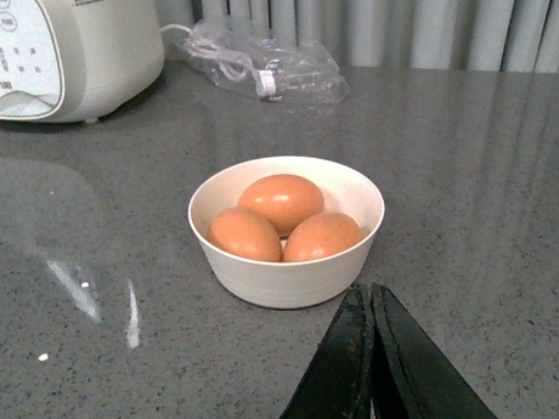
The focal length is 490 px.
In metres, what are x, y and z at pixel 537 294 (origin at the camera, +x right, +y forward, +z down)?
(0.162, 0.292, 0.054)

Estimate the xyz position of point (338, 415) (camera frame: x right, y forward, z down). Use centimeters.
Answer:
(0.8, 6.5, 2.7)

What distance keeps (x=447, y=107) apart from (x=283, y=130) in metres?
0.20

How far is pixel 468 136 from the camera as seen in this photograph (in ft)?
1.60

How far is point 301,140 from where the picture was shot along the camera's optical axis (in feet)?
1.60

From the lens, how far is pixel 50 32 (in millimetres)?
438

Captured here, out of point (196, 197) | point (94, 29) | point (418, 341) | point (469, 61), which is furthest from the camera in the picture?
point (469, 61)

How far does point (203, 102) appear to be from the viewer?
58.0 cm

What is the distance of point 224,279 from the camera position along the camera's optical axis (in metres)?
0.29

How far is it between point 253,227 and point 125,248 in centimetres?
11.2

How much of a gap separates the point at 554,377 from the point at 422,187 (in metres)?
0.20

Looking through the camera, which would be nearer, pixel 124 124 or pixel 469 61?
pixel 124 124

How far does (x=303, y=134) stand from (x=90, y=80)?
21.6 centimetres

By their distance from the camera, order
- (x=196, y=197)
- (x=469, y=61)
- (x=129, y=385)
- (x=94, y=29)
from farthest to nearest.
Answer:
(x=469, y=61), (x=94, y=29), (x=196, y=197), (x=129, y=385)

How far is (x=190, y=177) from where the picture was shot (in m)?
0.43

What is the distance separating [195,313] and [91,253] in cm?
10.1

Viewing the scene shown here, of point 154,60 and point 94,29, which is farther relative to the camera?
point 154,60

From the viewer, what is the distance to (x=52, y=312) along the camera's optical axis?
29.9 centimetres

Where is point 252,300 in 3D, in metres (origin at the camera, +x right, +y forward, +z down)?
(-0.016, 0.287, 0.053)

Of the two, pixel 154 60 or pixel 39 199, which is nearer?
pixel 39 199

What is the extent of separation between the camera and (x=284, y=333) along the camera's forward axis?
0.28 metres

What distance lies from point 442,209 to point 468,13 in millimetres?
424

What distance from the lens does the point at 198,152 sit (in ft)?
1.55
